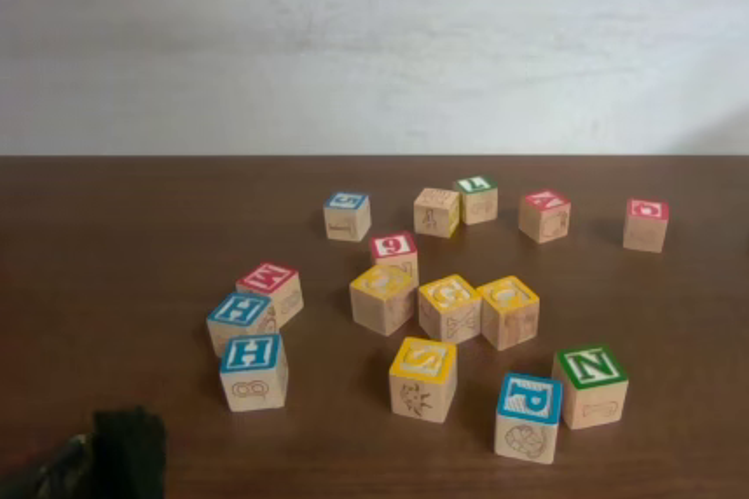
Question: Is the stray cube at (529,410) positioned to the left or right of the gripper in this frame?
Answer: Right.

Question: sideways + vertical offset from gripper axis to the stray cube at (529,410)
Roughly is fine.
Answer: 0.04 m right / 0.13 m down.

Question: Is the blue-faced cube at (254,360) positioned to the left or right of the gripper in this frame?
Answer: Left.

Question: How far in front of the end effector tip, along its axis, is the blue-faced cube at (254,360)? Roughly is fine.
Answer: 0.17 m.

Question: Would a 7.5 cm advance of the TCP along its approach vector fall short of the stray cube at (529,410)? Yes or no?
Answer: Yes.

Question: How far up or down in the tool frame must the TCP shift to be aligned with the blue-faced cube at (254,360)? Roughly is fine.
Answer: 0.13 m down.

